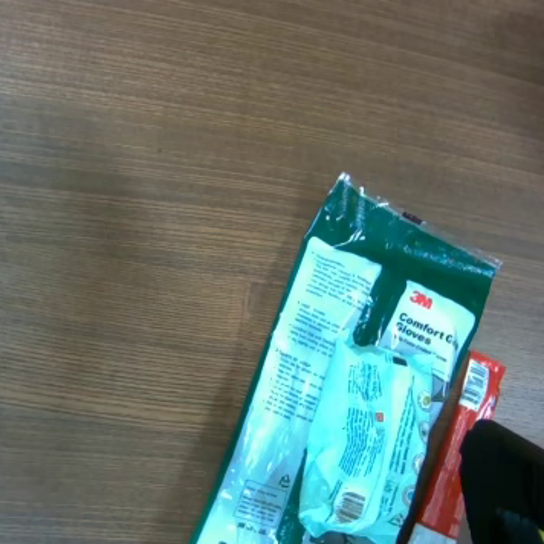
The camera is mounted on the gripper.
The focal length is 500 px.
In a y-up frame laid over the photo, is the y component of the offset vector from the green package @ (387, 281) toward the white-and-red packet @ (448, 509) positive or negative?
Answer: Negative
If a ripple spread out evenly in all directions from the camera, which object would it pass first, the white-and-red packet @ (448, 509) or the green package @ (387, 281)?
Answer: The white-and-red packet
If a wipe transition reveals the image starting from the left edge, is the gripper revealed before or after the white-and-red packet @ (448, 509)?
Answer: Before
Turn the image upside down: which of the green package @ (387, 281) or the white-and-red packet @ (448, 509) would now appear lower?
Answer: The green package
